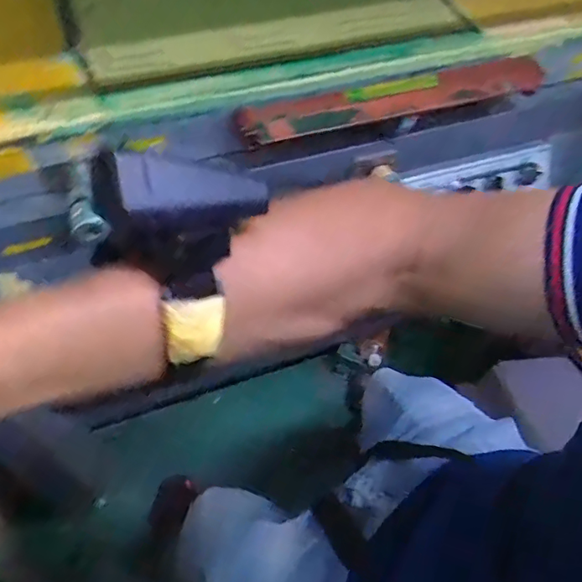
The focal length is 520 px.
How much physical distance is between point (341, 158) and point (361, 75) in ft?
0.324

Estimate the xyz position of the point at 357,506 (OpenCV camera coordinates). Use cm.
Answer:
(7.3, 23.6, 56.7)

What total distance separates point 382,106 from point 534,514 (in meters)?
0.465

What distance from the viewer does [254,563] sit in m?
0.560

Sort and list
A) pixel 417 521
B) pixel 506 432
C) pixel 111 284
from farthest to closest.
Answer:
pixel 506 432 > pixel 417 521 > pixel 111 284

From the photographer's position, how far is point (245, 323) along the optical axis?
0.836 feet

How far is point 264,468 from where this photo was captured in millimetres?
1218

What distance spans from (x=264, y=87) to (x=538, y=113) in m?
0.383

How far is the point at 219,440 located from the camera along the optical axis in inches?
47.66

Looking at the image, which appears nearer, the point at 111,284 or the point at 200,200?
the point at 111,284

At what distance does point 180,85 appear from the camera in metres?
0.572

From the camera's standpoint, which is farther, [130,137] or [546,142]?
[546,142]

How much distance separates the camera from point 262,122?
1.886 ft

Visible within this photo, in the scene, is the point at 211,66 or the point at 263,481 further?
the point at 263,481

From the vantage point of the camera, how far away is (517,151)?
2.465 ft

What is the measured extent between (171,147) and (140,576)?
0.959m

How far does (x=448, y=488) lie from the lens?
549 mm

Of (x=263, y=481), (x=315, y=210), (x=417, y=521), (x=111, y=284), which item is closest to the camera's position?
(x=111, y=284)

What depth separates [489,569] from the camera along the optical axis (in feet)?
1.762

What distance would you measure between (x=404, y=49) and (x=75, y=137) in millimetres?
397

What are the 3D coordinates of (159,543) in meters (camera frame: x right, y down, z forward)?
(-0.287, 0.550, 1.132)

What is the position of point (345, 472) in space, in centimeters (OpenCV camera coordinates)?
(12.8, 42.4, 120.9)

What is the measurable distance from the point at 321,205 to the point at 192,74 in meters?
0.388
